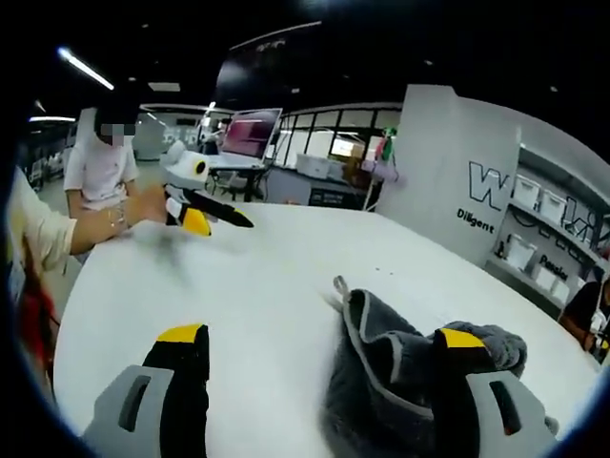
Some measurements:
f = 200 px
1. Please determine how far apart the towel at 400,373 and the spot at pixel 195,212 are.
The towel at 400,373 and the spot at pixel 195,212 sit about 0.28 metres from each other.
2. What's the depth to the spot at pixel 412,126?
The distance from the camera to the spot at pixel 412,126 comes out to 2.24 metres.
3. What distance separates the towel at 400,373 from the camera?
The range from the camera to the towel at 400,373 is 0.10 metres.
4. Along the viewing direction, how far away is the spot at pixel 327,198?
The spot at pixel 327,198 appears at a camera distance of 2.46 metres.
